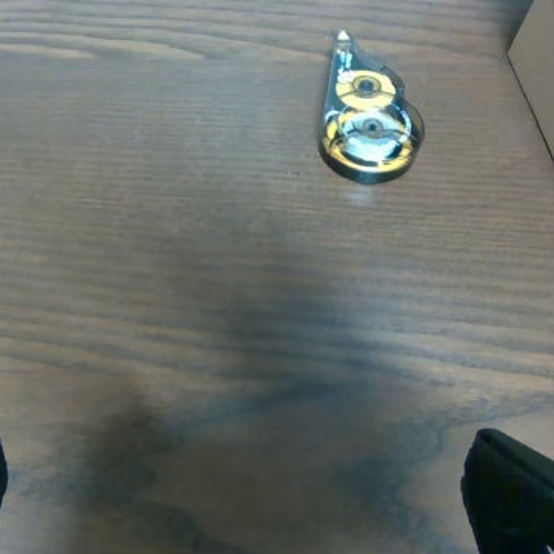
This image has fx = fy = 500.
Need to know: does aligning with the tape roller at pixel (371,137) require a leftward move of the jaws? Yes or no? no
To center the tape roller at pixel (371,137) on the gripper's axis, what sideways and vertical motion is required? right by 6.4cm, up by 2.9cm
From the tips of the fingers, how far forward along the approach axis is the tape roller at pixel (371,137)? 16.1cm
